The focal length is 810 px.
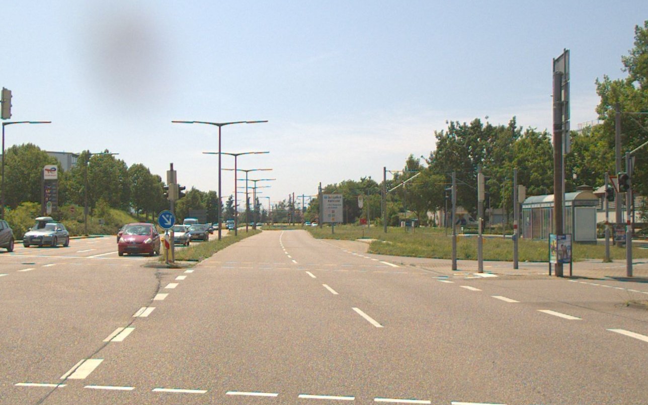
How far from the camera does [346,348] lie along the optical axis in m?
10.1

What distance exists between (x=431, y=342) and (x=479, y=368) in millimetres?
2060

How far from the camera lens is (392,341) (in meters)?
10.8

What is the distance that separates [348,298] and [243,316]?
4.21 m

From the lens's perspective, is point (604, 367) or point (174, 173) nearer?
point (604, 367)

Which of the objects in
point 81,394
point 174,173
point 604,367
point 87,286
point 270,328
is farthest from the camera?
point 174,173

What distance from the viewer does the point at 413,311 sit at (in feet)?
48.7

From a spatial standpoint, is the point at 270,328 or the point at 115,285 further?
the point at 115,285

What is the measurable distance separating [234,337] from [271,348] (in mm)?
1054

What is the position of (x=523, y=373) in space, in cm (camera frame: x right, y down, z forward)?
(210, 173, 872)

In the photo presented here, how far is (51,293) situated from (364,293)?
702 centimetres

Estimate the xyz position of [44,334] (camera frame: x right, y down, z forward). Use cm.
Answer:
(-389, 174, 1105)

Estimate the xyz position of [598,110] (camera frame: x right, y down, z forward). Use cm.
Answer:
(2084, -665, 6325)

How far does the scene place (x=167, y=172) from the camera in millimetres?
31891

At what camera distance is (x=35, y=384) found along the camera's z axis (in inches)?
300

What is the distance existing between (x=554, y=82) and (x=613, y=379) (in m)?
18.8

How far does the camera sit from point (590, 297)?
60.2 feet

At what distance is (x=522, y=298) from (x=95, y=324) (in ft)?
32.0

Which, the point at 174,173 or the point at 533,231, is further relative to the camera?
the point at 533,231

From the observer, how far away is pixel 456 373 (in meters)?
8.63

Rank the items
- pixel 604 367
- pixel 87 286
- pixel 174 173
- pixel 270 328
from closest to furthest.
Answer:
pixel 604 367 → pixel 270 328 → pixel 87 286 → pixel 174 173

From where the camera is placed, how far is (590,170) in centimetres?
7788

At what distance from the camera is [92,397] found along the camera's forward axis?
7.09m
